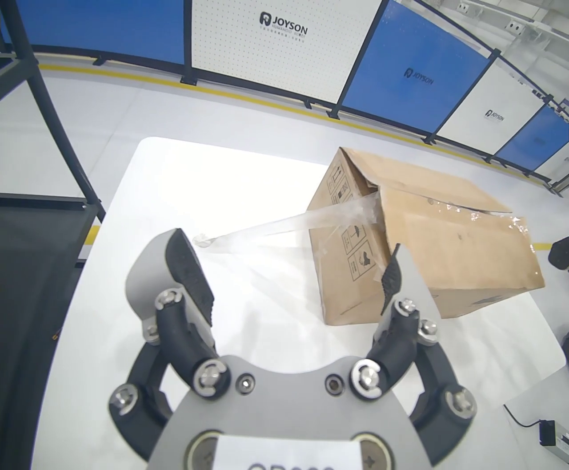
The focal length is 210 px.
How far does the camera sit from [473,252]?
0.860ft

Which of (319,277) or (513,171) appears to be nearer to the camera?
(319,277)

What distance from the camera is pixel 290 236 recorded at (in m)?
0.411

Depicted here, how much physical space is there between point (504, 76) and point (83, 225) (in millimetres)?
3816

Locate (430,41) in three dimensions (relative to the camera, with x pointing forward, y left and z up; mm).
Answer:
(1838, -1327, 1832)

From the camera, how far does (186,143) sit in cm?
47.6

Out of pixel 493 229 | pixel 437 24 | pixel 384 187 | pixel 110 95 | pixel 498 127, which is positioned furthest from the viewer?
pixel 498 127

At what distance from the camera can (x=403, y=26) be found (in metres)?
1.735

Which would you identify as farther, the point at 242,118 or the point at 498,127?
the point at 498,127

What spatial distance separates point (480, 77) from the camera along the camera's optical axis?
2139mm

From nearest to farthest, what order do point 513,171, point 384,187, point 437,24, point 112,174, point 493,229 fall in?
point 384,187
point 493,229
point 112,174
point 437,24
point 513,171

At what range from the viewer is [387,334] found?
7.8 cm

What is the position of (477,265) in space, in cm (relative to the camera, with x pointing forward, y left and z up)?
(25.6, -23.5, -3.9)

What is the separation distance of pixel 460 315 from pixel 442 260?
0.253 m

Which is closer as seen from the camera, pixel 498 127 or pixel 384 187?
pixel 384 187

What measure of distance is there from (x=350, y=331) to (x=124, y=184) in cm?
46.3

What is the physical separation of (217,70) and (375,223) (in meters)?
2.339

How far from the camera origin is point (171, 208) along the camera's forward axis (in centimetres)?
36.9

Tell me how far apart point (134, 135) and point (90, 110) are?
0.384 metres

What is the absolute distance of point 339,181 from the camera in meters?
0.327

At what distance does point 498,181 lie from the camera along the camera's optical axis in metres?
2.916

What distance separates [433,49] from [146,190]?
9.280ft

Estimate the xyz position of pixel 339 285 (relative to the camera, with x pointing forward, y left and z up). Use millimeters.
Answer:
(297, -69, -70)
